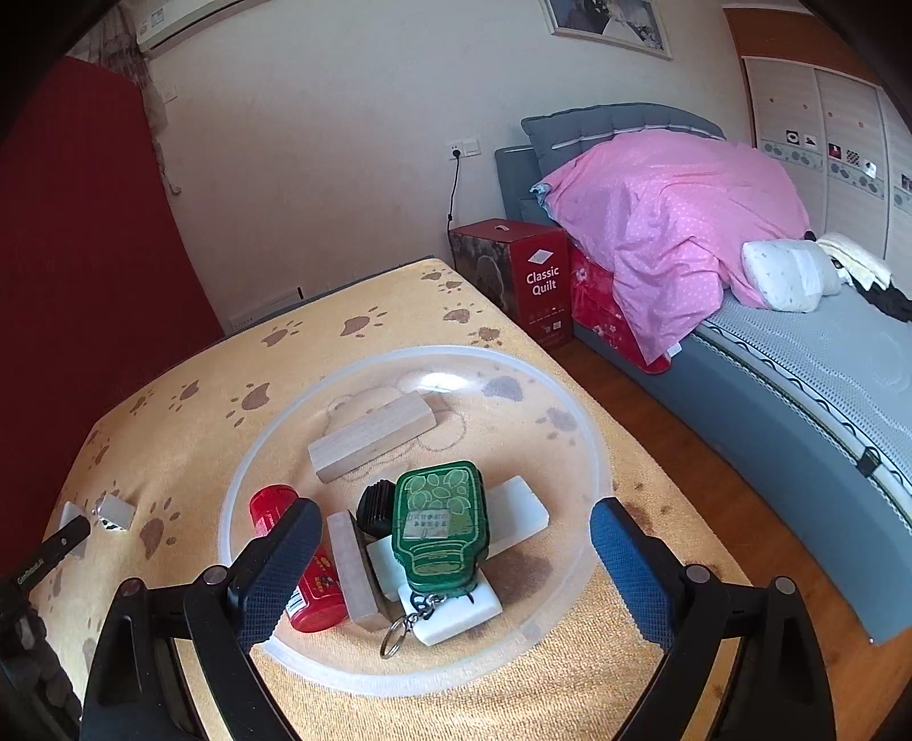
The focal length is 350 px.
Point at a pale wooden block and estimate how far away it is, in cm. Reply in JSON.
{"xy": [400, 420], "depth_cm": 23.6}
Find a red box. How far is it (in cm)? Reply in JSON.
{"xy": [517, 263], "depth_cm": 120.9}
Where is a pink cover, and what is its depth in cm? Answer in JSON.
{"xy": [660, 207], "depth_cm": 79.7}
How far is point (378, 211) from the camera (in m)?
1.429
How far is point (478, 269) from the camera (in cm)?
142.1
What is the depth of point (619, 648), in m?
0.116
